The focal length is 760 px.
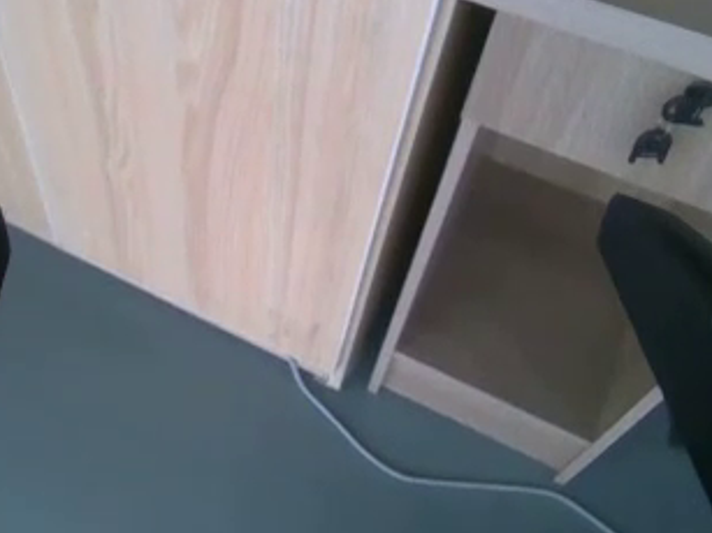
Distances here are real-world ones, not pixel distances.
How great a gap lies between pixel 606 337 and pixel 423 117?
0.548 m

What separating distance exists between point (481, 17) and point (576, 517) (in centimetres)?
73.3

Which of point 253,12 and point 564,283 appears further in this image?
point 564,283

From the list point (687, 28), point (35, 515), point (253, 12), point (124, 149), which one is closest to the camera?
point (687, 28)

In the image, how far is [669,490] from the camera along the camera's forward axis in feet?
3.747

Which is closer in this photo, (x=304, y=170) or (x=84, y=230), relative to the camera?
(x=304, y=170)

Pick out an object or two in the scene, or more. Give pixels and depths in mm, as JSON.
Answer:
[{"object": "grey floor", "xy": [137, 501], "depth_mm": 972}, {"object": "light-wood cabinet", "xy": [209, 38], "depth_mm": 661}]

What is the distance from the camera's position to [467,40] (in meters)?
0.633

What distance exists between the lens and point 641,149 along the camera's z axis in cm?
58.9

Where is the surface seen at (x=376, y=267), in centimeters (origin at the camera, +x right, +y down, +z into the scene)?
(2.0, 0.3, 84.0)

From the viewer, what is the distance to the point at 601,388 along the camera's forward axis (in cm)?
104.3

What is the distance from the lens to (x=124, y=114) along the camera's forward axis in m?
0.778

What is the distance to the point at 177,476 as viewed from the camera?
1001mm

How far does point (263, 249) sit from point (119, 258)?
255 millimetres

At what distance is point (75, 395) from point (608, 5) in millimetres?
821

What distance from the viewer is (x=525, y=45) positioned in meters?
0.582

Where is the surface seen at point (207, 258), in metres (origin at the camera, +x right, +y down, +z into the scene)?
(-0.181, -0.008, 0.926)

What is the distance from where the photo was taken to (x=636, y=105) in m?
0.586
